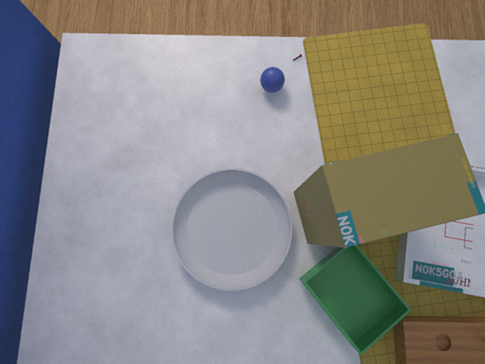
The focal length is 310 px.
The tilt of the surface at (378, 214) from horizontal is 0 degrees.
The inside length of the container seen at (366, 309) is 0.11 meters.
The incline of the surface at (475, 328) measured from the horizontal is 0 degrees.
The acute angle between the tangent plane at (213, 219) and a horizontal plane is 0 degrees.
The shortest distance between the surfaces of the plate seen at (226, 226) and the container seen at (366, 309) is 0.04 meters.
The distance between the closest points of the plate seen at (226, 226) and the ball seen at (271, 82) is 0.13 meters.
